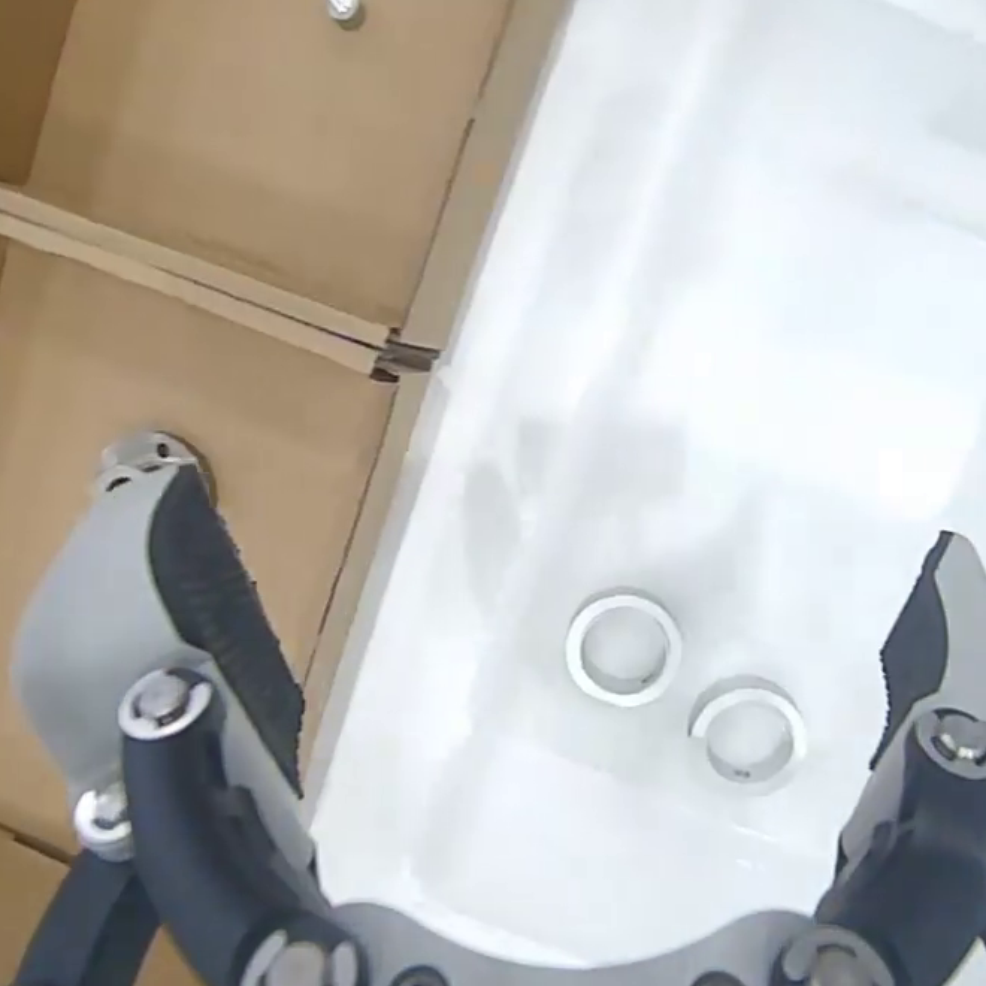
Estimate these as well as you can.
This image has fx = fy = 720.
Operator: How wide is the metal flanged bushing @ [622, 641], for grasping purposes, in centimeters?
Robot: 4.9 centimeters
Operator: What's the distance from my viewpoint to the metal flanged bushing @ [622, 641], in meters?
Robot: 0.310 meters
